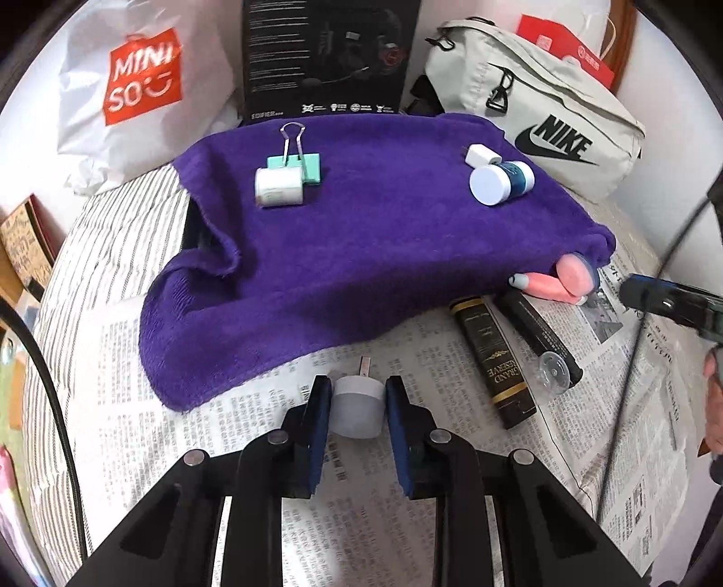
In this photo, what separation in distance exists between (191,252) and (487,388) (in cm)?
16.4

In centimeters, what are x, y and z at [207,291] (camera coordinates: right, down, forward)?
(-7.0, -1.0, 11.6)

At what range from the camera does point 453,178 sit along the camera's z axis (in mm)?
232

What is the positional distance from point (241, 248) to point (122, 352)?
9.9cm

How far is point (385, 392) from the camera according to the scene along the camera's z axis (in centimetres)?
11.3

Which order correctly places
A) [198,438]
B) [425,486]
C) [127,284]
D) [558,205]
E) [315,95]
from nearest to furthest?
[425,486] < [198,438] < [127,284] < [558,205] < [315,95]

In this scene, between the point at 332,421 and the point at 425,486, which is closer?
the point at 425,486

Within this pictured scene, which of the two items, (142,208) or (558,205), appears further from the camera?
(558,205)

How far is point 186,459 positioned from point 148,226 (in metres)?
0.205

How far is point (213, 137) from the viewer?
189mm

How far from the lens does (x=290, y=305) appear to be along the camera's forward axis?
10.9cm

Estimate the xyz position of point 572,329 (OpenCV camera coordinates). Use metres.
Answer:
(0.159, 0.012, 0.160)

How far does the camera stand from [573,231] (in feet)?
0.659

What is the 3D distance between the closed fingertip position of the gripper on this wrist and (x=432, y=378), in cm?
3.9

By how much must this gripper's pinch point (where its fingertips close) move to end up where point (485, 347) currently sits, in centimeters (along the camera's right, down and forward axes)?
(6.8, -1.7, 0.5)

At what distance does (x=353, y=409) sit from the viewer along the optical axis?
0.348ft

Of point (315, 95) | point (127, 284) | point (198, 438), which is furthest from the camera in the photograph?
point (315, 95)

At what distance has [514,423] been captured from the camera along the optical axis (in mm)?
116

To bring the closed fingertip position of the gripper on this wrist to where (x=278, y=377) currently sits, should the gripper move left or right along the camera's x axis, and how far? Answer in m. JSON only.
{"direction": "left", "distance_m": 0.038}

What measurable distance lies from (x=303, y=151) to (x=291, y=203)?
0.088m

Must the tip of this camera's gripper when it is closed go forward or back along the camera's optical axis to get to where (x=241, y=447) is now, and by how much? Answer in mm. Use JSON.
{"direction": "back", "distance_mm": 23}

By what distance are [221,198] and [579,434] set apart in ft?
0.908

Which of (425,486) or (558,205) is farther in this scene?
(558,205)

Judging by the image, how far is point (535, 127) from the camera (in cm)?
24.2

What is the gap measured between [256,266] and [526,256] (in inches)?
6.34

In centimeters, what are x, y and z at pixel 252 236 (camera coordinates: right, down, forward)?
(-6.8, -5.0, 16.6)

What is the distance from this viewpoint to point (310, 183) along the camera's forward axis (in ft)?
0.651
